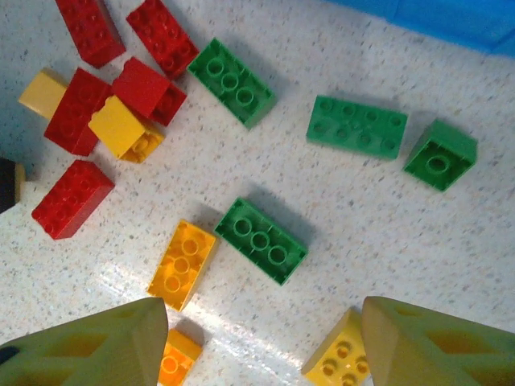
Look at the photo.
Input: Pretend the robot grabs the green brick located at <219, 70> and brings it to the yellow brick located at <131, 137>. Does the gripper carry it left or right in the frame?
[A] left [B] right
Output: [A] left
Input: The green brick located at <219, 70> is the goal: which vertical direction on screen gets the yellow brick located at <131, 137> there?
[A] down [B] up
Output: [B] up
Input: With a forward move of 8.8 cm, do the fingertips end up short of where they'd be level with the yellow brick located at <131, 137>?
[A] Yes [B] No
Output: [A] Yes
